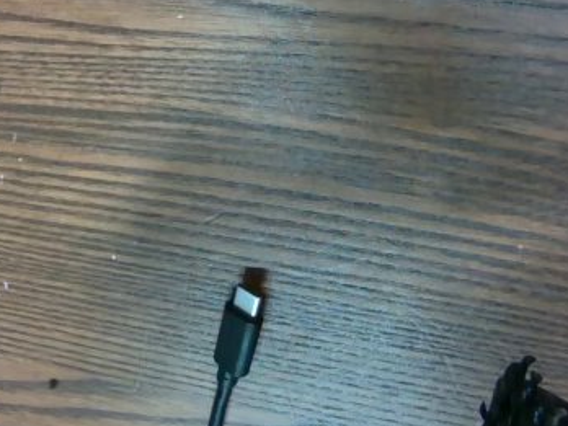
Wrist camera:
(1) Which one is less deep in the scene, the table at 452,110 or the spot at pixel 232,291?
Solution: the table at 452,110
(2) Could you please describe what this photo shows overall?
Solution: The photo looks down on a brown, streaky wood-grain surface with a few small specks on it. A black cable with a slim connector comes in from the bottom edge, and its metal tip meets a small, blurry brown piece. Part of a dark, irregularly shaped object is visible in the bottom right corner.
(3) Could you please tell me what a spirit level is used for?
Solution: Checking whether a surface is level or upright
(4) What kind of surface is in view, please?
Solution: A brown wood-grain surface
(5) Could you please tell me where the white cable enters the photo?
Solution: The cable is actually black, and it enters from the bottom edge.
